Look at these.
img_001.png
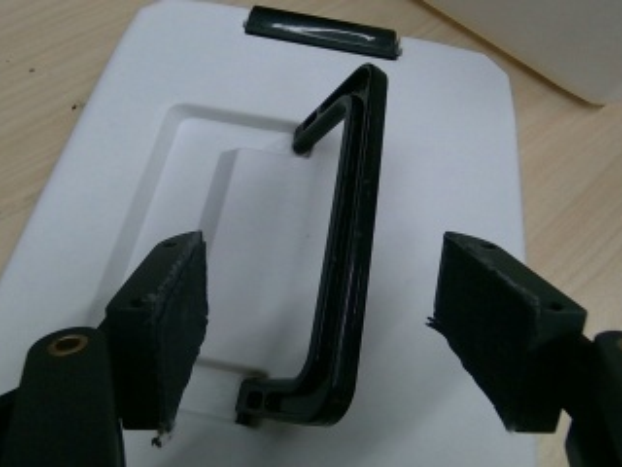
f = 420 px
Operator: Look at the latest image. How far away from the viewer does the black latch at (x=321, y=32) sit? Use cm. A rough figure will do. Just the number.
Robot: 19
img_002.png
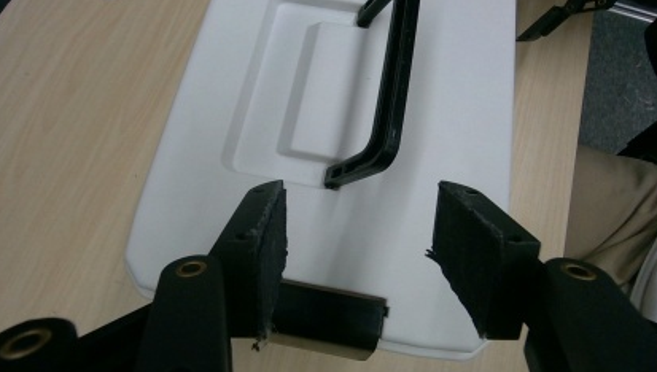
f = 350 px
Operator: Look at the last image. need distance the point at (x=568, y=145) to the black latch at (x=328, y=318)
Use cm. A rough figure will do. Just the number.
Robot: 31
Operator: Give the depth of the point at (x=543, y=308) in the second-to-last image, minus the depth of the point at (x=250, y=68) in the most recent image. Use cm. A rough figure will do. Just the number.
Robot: -11
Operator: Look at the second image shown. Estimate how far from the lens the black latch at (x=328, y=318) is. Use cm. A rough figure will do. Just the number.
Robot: 15
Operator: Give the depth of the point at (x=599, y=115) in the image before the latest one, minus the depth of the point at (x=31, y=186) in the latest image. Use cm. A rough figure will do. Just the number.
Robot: -9
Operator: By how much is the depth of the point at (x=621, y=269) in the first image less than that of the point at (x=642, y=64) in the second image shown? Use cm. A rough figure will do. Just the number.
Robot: 91
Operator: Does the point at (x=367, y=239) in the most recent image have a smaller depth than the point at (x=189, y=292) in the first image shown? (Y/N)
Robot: N
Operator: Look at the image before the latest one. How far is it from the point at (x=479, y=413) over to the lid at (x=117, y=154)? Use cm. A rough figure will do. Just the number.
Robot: 15
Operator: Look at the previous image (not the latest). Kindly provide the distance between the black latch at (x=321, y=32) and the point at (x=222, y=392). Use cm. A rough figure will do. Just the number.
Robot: 15
